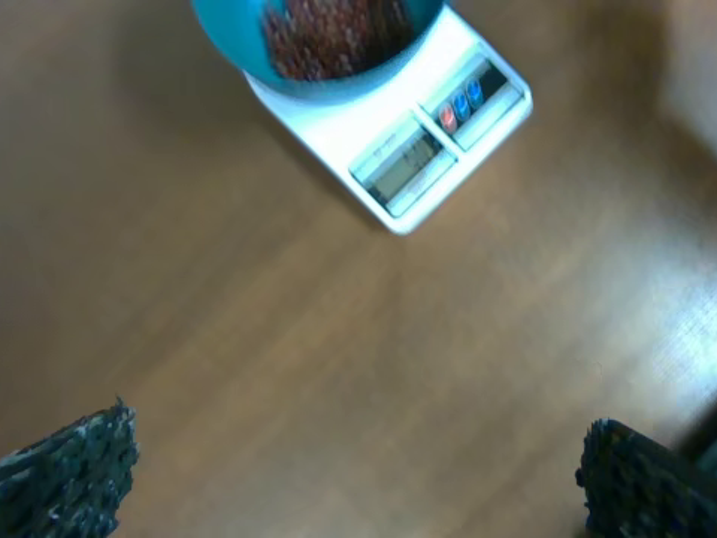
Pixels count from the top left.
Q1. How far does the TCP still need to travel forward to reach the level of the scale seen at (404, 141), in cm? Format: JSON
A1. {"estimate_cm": 30.2}

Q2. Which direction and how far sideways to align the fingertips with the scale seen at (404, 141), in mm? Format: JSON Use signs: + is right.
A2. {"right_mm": 28}

